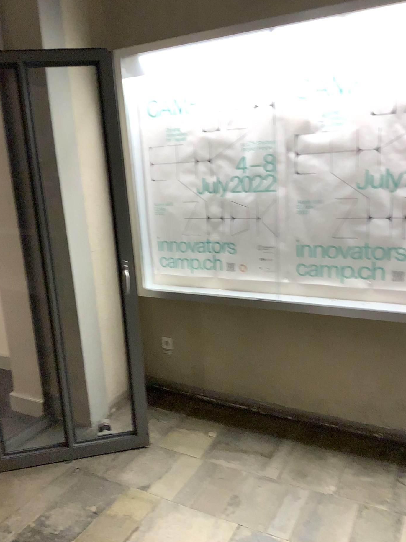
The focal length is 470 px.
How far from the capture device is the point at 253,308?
2.85 metres

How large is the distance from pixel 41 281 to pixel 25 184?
0.50m

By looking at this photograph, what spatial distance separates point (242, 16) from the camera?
250 centimetres

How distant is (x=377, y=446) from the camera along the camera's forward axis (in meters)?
2.56

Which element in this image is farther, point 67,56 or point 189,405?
point 189,405

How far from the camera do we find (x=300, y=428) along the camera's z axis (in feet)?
9.12

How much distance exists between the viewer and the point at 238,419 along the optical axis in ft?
9.60

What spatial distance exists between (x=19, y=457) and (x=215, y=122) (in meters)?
2.13

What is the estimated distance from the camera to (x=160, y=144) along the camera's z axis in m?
2.88

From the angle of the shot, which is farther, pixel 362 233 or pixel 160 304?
pixel 160 304

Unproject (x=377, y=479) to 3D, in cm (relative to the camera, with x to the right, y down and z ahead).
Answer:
(85, 102, 234)

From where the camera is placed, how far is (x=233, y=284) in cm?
286

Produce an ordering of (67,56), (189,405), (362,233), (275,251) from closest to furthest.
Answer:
1. (67,56)
2. (362,233)
3. (275,251)
4. (189,405)

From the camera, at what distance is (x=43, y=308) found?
2507mm

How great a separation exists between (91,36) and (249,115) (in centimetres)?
106

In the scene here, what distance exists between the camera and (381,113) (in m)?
2.26

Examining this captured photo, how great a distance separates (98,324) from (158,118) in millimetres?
1305

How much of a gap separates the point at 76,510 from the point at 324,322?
1588mm

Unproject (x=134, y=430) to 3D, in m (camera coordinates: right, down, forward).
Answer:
(-0.39, 0.89, 2.66)

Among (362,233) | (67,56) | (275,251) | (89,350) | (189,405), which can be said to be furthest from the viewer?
(189,405)

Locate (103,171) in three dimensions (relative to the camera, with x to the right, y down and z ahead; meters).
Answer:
(-0.50, -0.50, 2.36)

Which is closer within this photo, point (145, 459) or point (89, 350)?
point (145, 459)

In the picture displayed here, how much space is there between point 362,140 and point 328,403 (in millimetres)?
1490
